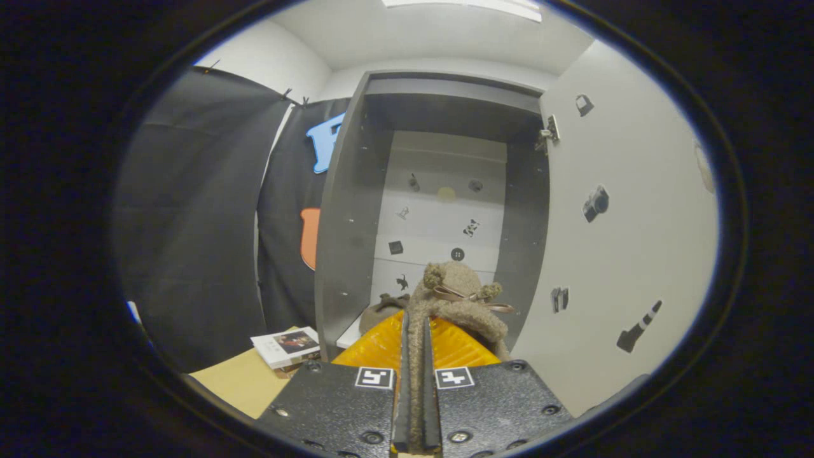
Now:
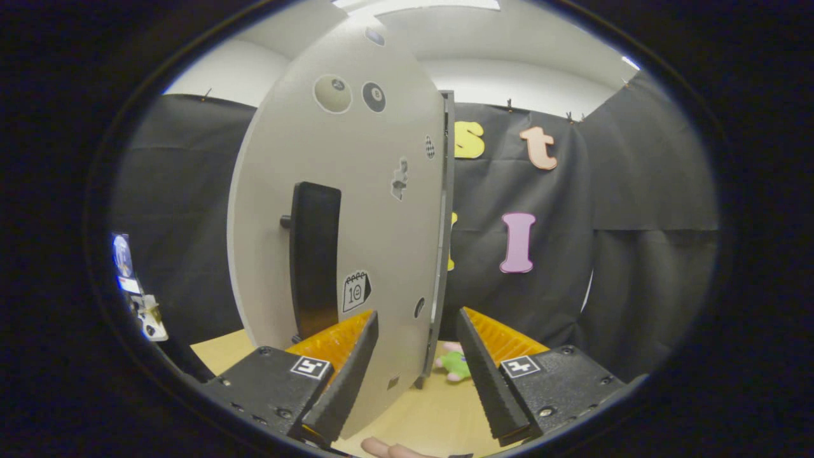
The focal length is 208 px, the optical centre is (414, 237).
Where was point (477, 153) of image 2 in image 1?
hidden
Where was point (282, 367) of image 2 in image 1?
on the gripper
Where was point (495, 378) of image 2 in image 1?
on the gripper
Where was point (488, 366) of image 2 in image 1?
on the gripper
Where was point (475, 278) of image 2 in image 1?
hidden
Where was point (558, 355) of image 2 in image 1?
on the gripper
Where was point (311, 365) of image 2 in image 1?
on the gripper
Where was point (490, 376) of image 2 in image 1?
on the gripper
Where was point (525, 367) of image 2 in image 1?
on the gripper
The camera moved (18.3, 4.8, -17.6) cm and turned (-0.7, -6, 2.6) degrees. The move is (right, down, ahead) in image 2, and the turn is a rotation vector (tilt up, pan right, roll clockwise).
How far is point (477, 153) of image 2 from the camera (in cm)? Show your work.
Same point in image 1: hidden, so can't triangulate
Estimated depth ~ 87.1 cm
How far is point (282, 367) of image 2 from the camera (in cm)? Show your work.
Same point in image 1: it moves with the camera, so can't triangulate
Estimated depth ~ 5.8 cm
